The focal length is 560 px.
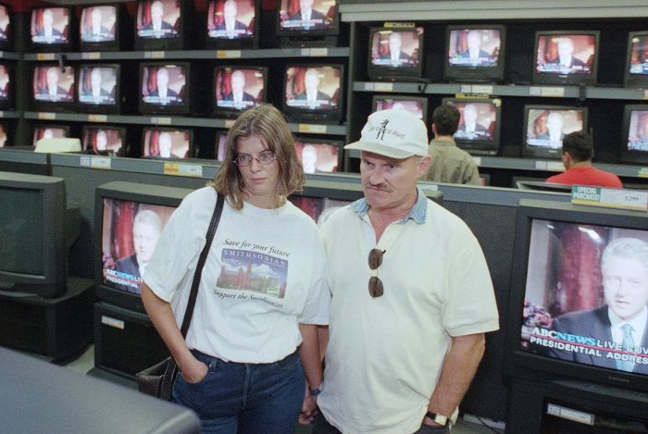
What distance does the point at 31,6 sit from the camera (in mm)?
6966

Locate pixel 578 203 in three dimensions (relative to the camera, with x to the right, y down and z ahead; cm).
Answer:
(81, -5, 187)

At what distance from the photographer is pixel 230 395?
1.50m

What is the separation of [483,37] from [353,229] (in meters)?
3.51

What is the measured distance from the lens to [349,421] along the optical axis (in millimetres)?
1591

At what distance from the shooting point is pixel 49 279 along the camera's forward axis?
93.8 inches

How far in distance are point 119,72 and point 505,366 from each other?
5.12 meters

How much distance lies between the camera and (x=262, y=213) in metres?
1.56

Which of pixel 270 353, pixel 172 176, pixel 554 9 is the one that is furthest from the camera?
pixel 554 9

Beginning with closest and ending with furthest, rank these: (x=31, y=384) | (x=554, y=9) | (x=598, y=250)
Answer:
(x=31, y=384) < (x=598, y=250) < (x=554, y=9)

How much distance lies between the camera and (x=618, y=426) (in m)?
1.88

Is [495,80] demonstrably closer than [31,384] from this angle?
No

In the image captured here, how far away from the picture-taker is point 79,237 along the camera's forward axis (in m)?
2.89

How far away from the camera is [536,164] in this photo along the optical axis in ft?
14.8

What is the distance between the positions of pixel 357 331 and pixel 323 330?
15cm

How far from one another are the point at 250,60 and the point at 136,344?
13.4 feet

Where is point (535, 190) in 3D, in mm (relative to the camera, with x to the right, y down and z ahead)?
(893, -120, 2462)

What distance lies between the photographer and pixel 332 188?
2.06 metres

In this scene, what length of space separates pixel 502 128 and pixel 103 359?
3995 mm

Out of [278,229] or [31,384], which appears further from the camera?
[278,229]

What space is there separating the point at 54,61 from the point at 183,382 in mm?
5872

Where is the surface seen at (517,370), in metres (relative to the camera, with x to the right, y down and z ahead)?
(0.63, 0.50, 1.93)

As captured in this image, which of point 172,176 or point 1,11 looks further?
point 1,11
